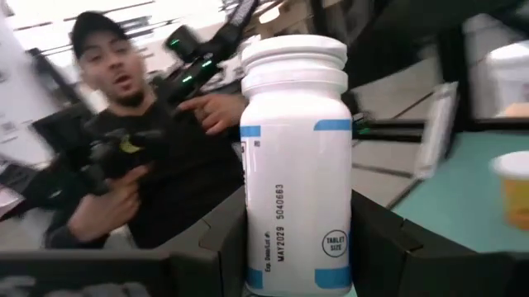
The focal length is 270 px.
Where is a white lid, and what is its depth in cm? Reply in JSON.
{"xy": [511, 163], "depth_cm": 24.9}
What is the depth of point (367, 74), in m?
0.170
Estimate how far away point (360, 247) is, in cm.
8.0
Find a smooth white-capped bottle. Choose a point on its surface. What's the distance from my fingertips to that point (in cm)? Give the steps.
Where the fingertips would meet: pixel (291, 195), depth: about 10.9 cm
Smooth white-capped bottle: pixel (296, 131), depth: about 7.9 cm
Forward = object depth - fingertip depth = 7.9 - 10.9 = -3.0 cm
Right of the fingertips: about -0.2 cm
Down from the fingertips: about -2.4 cm
Straight-line distance = sqrt(forward^2 + right^2 + down^2) = sqrt((-3.0)^2 + (-0.2)^2 + (-2.4)^2) = 3.8 cm
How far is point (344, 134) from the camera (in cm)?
8.3
